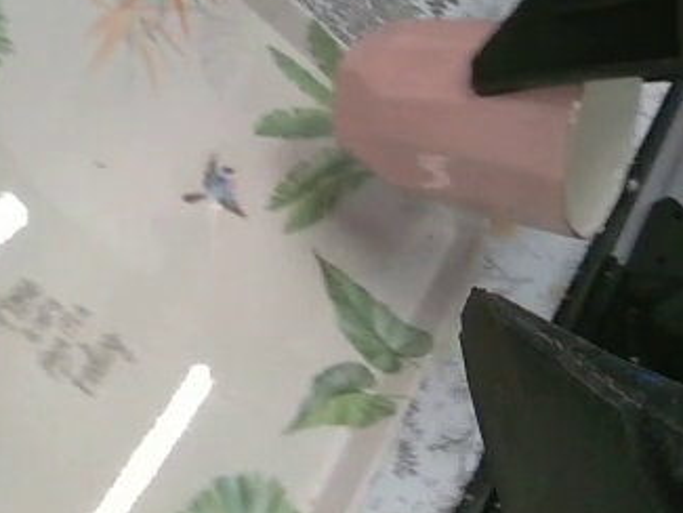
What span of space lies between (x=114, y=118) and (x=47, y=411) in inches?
5.33

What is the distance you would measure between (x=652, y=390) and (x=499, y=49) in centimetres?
21.8

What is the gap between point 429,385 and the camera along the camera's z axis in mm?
430

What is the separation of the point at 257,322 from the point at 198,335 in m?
0.030

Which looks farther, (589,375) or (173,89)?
(173,89)

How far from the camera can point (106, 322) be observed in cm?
34.2

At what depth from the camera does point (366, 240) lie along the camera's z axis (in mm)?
427

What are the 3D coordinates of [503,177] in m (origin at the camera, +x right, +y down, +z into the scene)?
(0.059, -0.029, 0.313)

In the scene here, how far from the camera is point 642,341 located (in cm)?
48.7

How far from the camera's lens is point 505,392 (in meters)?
0.133

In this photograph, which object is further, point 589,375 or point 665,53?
point 665,53

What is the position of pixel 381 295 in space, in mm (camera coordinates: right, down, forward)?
(19, 19, 423)

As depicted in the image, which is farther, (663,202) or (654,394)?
(663,202)

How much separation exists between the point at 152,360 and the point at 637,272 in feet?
1.037

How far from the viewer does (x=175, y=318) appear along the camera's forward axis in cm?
36.0

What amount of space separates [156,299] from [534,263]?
0.763ft

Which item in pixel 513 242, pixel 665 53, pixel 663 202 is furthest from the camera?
pixel 663 202

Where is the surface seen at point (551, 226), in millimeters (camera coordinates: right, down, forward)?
(77, -12, 318)

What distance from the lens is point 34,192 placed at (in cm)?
34.1

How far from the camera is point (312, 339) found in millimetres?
394

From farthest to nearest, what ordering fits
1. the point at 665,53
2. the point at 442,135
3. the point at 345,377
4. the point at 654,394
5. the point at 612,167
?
the point at 345,377 → the point at 612,167 → the point at 442,135 → the point at 665,53 → the point at 654,394

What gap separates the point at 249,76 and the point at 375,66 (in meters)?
0.099

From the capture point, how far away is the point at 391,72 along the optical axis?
13.12 inches
